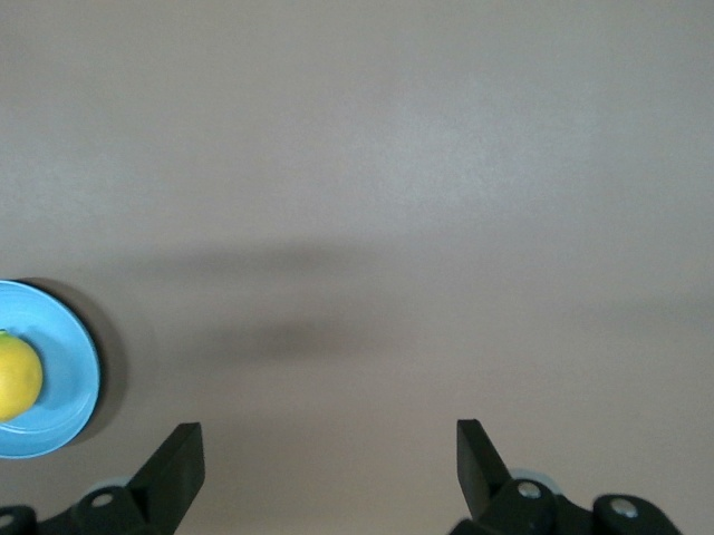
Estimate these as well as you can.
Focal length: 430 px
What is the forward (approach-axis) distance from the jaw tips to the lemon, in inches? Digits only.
10.4
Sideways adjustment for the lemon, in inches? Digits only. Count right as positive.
-12.9
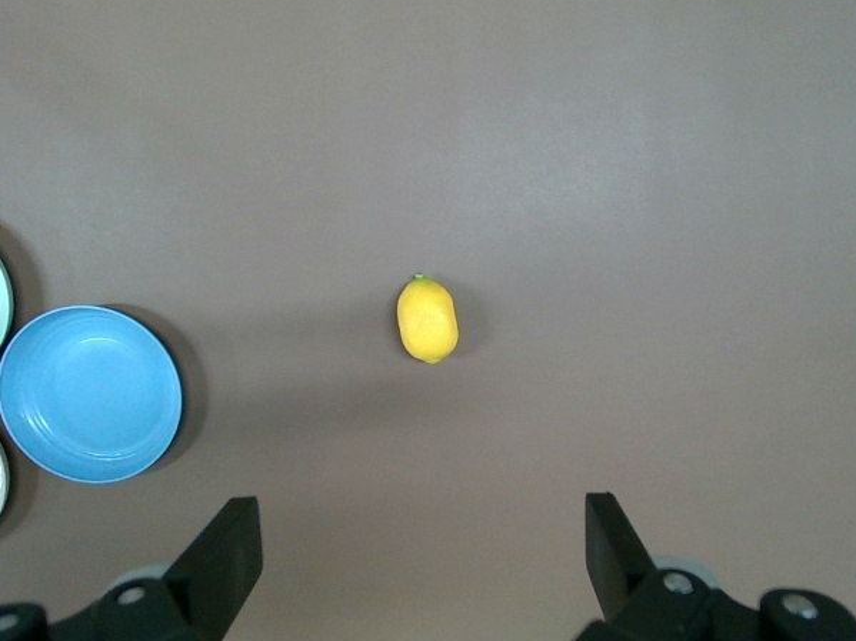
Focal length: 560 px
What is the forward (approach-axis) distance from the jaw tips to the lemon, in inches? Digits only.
15.4
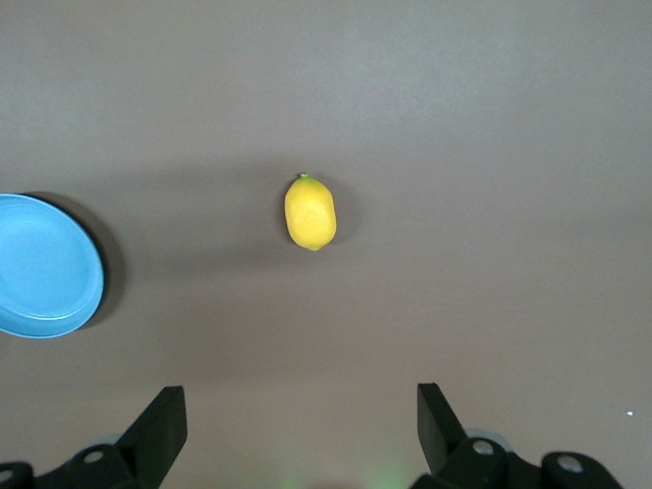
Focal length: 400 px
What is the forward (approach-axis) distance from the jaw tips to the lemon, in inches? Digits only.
11.9
